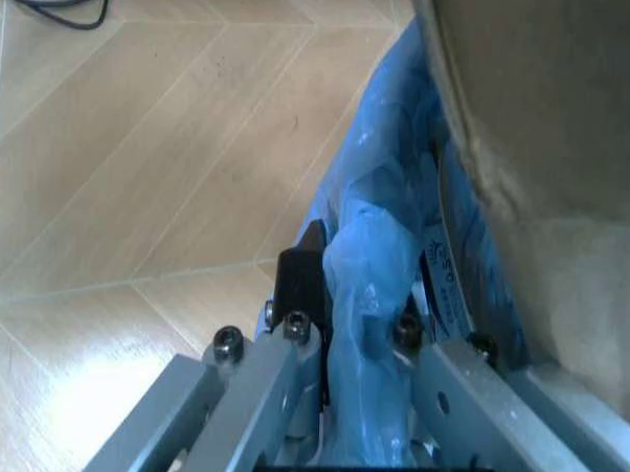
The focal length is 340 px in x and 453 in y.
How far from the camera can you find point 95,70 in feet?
1.838

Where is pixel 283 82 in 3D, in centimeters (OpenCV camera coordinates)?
(-6.4, -22.6, 66.2)

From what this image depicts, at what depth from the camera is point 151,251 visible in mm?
507

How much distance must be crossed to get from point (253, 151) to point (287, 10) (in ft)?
0.889

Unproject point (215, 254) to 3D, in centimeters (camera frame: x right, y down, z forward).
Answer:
(-16.1, 2.3, 53.3)

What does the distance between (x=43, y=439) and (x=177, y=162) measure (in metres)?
0.341

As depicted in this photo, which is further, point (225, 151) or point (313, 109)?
point (313, 109)

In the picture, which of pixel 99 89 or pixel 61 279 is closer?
pixel 61 279

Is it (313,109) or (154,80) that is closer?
(154,80)

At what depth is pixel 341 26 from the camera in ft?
2.436

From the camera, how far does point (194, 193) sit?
0.551m

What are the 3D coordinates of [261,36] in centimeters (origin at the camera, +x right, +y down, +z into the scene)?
(-11.0, -30.1, 67.6)

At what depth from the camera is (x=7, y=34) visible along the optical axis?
535 mm

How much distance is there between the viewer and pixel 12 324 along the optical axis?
0.433m

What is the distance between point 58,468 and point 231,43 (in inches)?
22.86

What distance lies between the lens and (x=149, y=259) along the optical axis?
0.503m

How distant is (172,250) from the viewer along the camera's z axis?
0.516 meters

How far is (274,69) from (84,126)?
341mm

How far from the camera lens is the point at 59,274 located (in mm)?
464

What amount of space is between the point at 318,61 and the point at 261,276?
369 mm

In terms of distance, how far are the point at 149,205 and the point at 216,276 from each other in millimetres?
137
